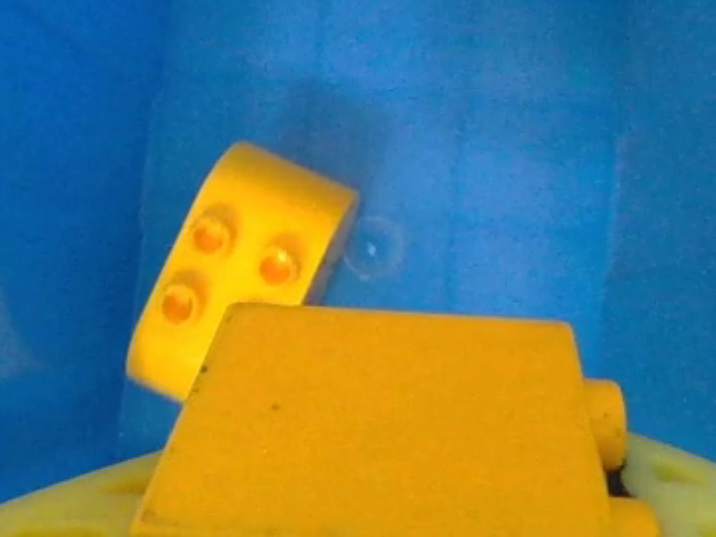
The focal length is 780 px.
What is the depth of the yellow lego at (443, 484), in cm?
6.4
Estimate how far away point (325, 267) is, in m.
0.185
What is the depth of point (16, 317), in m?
0.150
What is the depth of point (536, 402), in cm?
7.1
